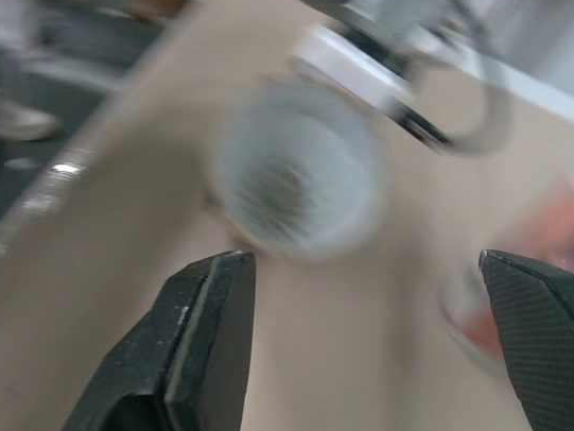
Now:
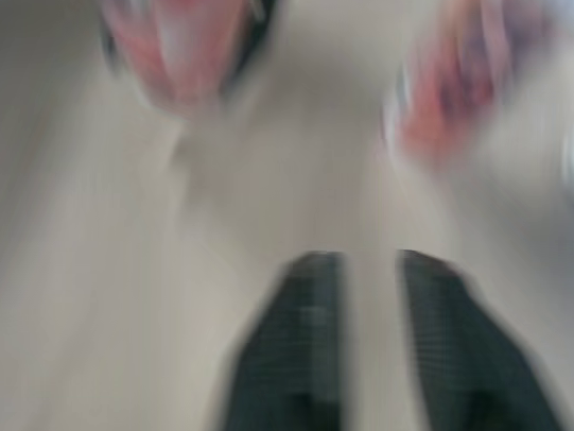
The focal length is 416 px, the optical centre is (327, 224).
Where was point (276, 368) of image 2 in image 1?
on the gripper
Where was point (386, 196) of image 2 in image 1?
[456, 368]
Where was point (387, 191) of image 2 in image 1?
[457, 361]
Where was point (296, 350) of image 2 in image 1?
on the gripper
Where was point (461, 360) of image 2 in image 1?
on the gripper
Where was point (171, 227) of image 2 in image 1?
hidden
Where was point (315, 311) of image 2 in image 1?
on the gripper
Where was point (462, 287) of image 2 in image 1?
on the gripper
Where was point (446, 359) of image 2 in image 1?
on the gripper
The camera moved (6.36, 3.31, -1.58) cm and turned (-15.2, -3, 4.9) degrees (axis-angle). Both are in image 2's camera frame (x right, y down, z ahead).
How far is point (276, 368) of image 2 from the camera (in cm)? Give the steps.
Match in image 1: it moves with the camera, so can't triangulate
Depth by eye ≈ 6.1 cm
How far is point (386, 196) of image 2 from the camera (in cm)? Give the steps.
Match in image 1: (456, 368)
Lens distortion: small
With the camera's turn undone = (456, 368) rotated by (15.2, 3, -4.9) degrees = (480, 242)
Shift in x = 480 - 386 = 94 px
Pixels from centre = 480 - 327 = 153 px
Depth = (focal length * move right - pixels from centre * move ahead) / shift = (416 * 6.36 - 153 * (-1.58)) / 94 = (2645.76 - (-241.74)) / 94 = 2887.5 / 94 = 30.7 cm
